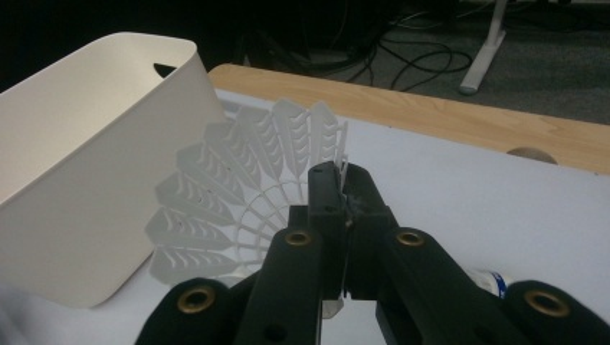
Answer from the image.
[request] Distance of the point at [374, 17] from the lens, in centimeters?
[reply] 166.4 cm
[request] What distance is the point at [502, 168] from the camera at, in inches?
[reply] 12.5 in
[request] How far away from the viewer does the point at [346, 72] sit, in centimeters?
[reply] 164.1 cm
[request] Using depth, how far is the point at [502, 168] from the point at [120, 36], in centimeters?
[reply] 46.0 cm
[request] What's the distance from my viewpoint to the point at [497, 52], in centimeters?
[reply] 148.1 cm
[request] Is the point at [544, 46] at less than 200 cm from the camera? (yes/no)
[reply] yes
